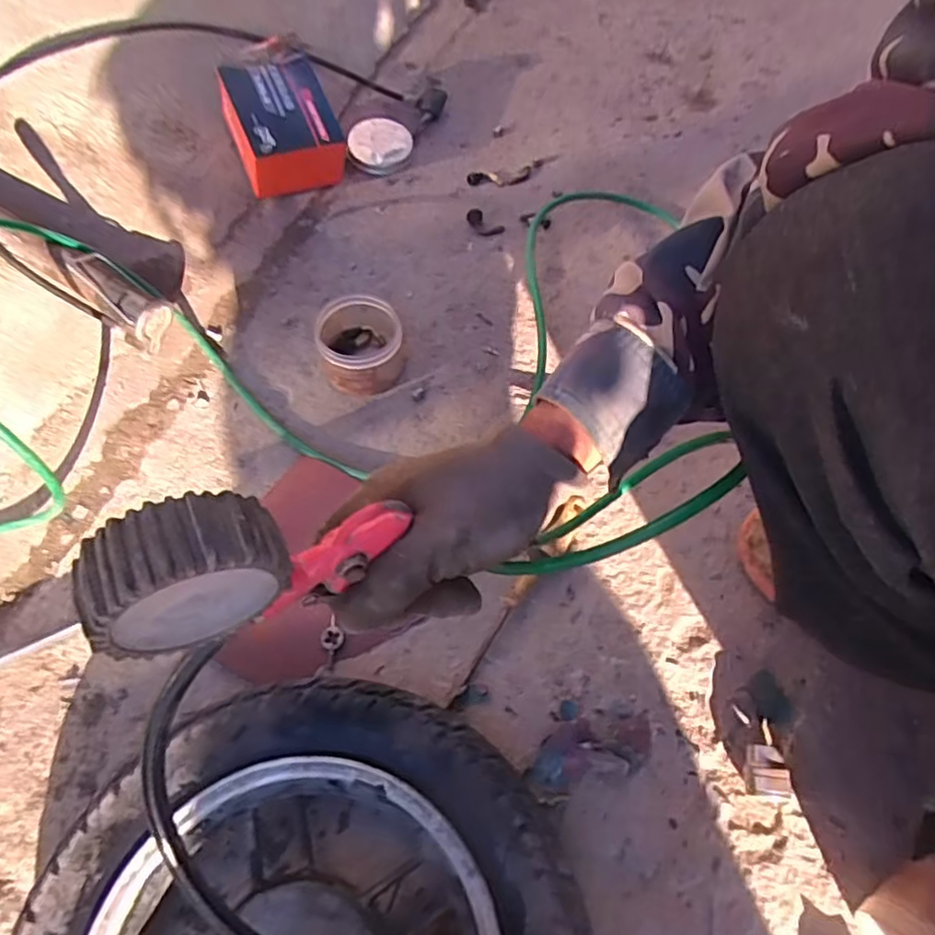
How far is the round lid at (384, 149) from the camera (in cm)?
79.8
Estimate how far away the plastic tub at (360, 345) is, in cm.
64.6
